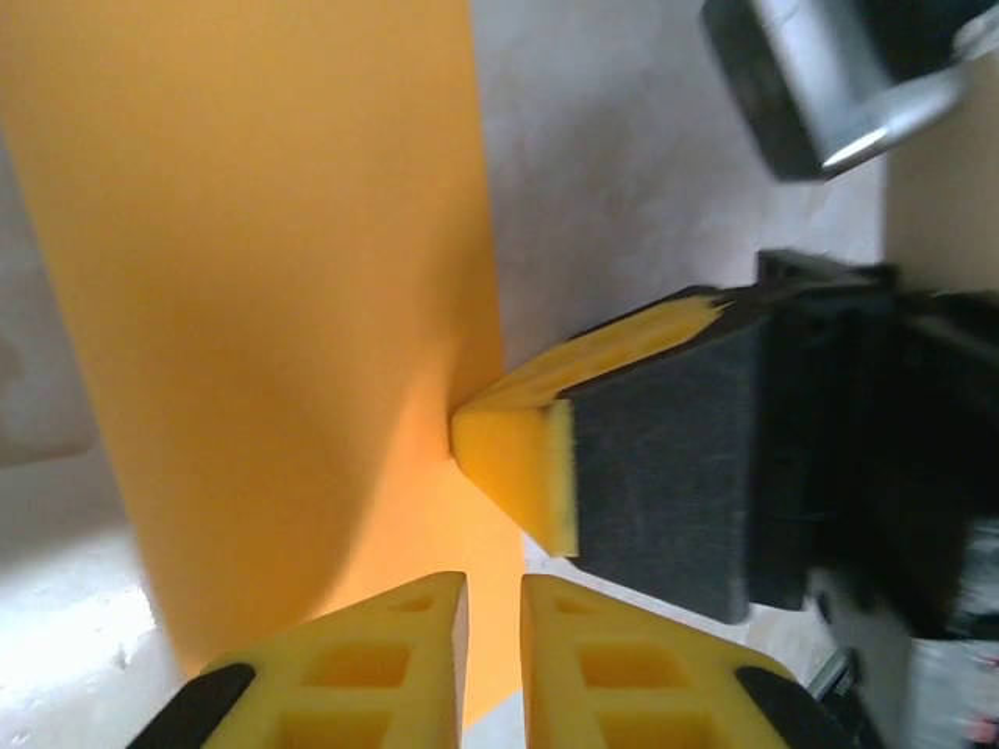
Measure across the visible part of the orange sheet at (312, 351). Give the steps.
Real size ≈ 8.4 cm
Edges: (84, 374), (498, 334)
Size in pixels = sqrt((498 - 84)^2 + (374 - 334)^2) = 416 px
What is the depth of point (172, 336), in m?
0.103
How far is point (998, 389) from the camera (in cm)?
8.2
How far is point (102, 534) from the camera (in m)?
0.102
